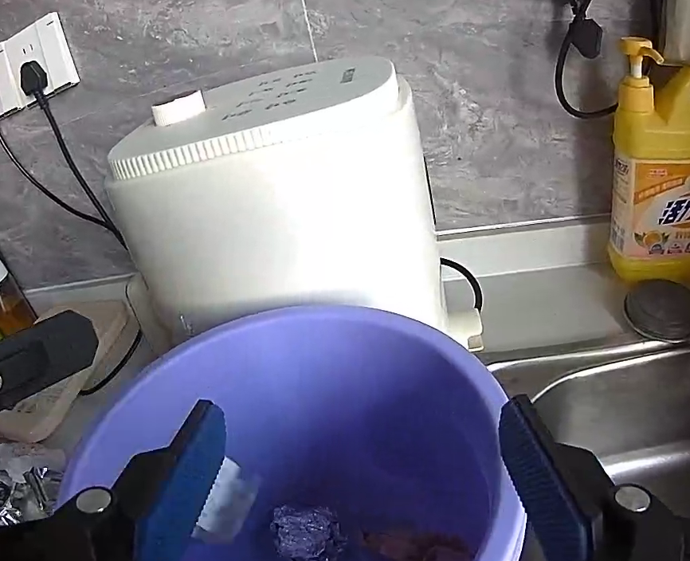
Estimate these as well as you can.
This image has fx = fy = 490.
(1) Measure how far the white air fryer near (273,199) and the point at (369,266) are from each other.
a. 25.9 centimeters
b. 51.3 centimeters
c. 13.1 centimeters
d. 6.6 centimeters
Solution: d
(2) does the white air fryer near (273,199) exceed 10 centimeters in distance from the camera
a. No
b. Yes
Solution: b
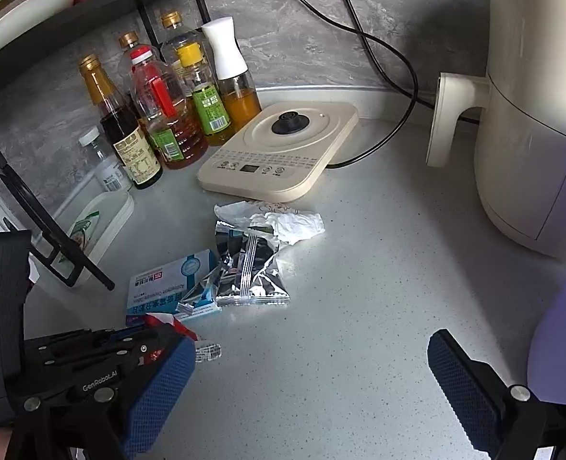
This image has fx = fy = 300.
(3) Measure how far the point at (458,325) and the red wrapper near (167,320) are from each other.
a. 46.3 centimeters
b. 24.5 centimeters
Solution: b
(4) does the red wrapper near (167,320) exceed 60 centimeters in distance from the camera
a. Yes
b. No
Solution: b
